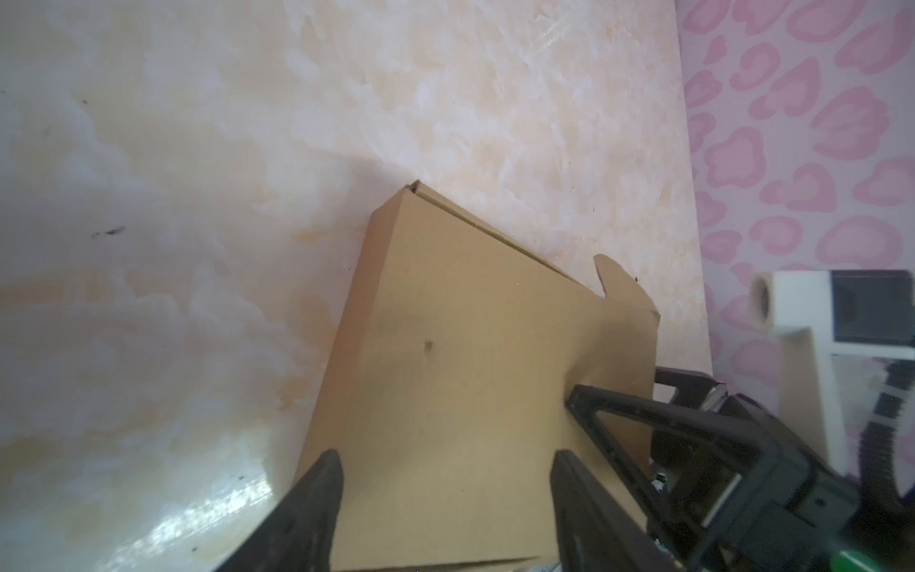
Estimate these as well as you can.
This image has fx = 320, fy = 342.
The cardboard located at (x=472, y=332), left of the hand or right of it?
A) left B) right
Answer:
B) right
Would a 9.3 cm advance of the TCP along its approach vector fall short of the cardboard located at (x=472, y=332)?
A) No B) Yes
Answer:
A) No
